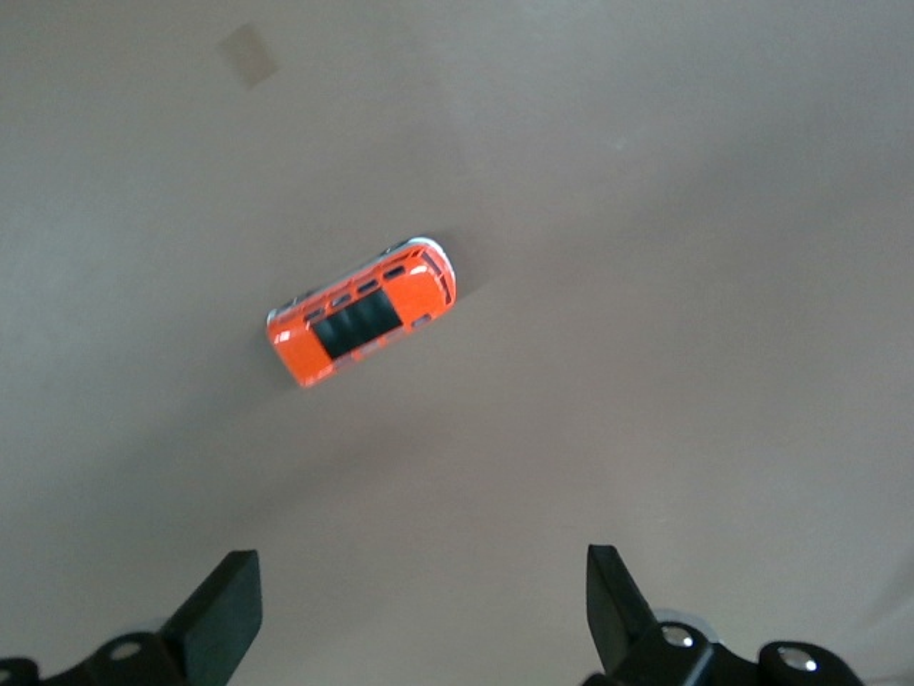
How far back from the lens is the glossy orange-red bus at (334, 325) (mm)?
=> About 338 millimetres.
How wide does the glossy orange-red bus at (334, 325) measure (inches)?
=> It's about 2.0 inches across.
